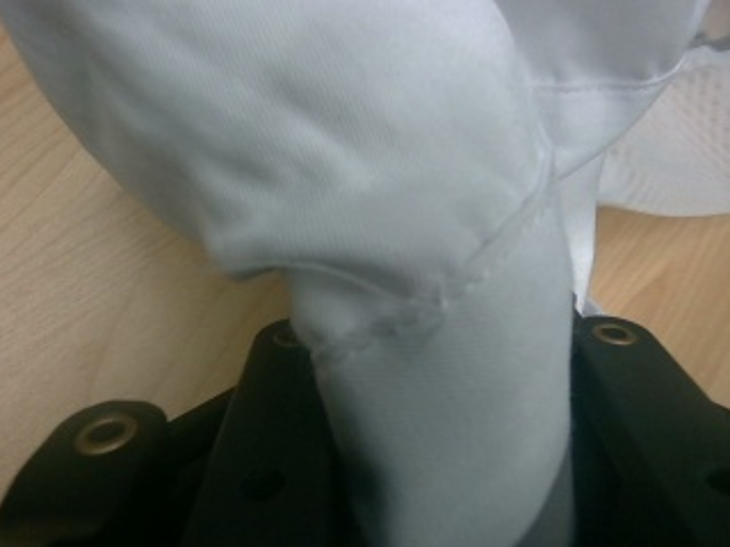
[request] How far is the plain white crumpled cotton cloth at column 366, row 172 from where the picture was taken? Answer in a sentence.
[reply] Its depth is about 62 millimetres.
[request] How far is the point at column 544, row 194 from where the picture was taken? Answer in a sentence.
[reply] Its depth is about 67 millimetres.
[request] How far is the point at column 85, row 201 from where the picture was taken? Answer in a sentence.
[reply] Its depth is about 154 millimetres.
[request] How far is the point at column 242, row 233 from where the picture was taken? Answer in a sentence.
[reply] Its depth is about 65 millimetres.
[request] How far is the point at column 313, row 128 from where the picture was taken? Answer in a sentence.
[reply] Its depth is about 61 millimetres.
[request] How far is the point at column 7, row 443 from where the picture was taken? Answer in a sentence.
[reply] Its depth is about 133 millimetres.
[request] The point at column 55, row 297 vs the point at column 509, row 411, which is nearer the lens? Tell me briefly.
[reply] Looks like the point at column 509, row 411.
